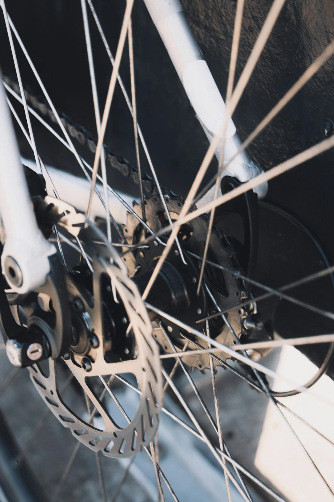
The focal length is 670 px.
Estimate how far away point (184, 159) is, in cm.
59.4
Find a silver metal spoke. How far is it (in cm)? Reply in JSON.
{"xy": [134, 113], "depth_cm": 43.7}
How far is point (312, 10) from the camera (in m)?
0.419
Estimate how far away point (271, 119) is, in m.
0.486
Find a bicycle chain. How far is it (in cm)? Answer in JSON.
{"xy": [83, 136], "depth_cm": 57.6}
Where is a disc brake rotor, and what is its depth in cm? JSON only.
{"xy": [103, 345], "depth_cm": 39.5}
